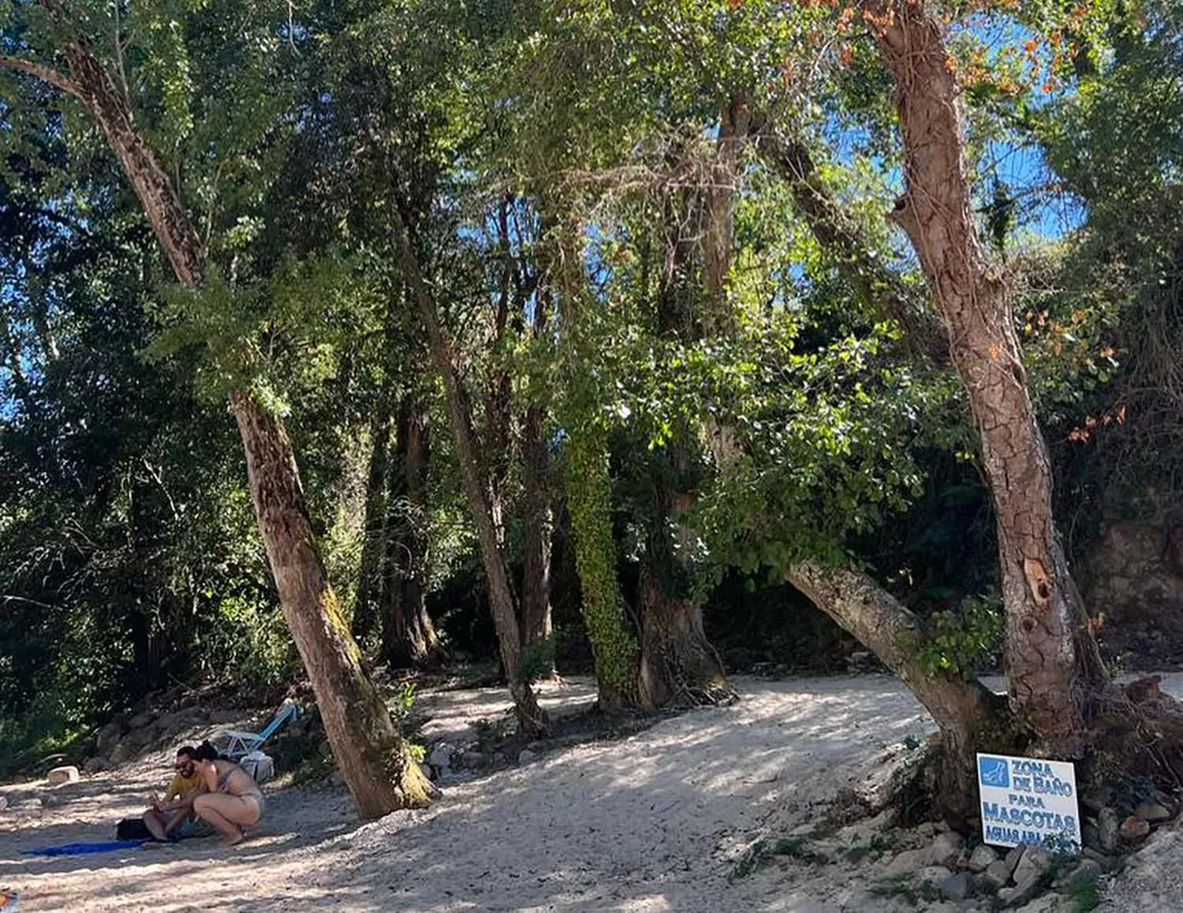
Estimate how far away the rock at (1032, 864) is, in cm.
544.9
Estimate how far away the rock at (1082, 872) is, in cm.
523.4
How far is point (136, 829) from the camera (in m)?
10.203
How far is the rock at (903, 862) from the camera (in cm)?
596.9
